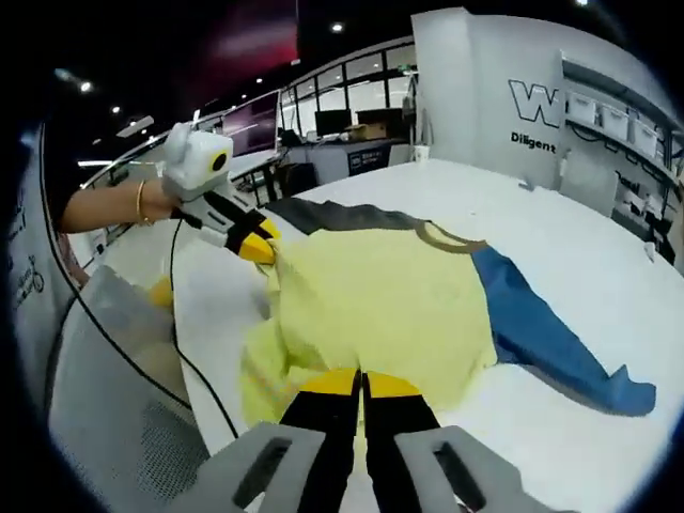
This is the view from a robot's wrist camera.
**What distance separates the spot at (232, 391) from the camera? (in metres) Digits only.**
0.18

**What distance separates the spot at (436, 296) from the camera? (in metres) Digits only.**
0.27

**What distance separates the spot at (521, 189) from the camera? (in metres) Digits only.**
0.63

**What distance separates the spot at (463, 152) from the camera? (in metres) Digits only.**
2.11

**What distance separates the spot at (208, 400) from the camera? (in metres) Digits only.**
0.17

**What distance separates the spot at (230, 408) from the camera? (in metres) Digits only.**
0.17

